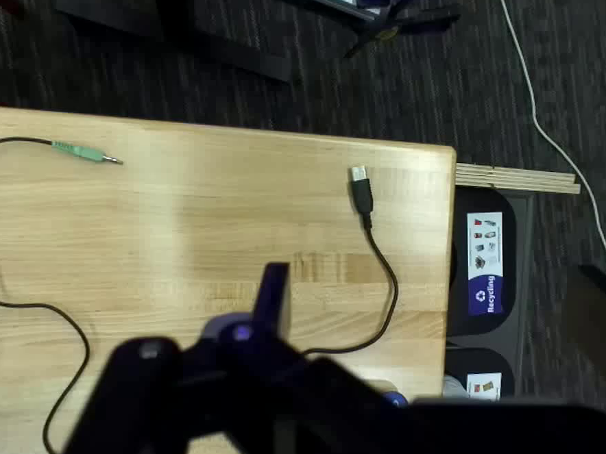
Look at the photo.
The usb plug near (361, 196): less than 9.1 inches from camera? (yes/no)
No.
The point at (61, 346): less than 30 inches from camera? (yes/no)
Yes.
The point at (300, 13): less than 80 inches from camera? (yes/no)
Yes.
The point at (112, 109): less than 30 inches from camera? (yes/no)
No.
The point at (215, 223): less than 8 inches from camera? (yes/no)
No.
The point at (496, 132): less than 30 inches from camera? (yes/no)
No.
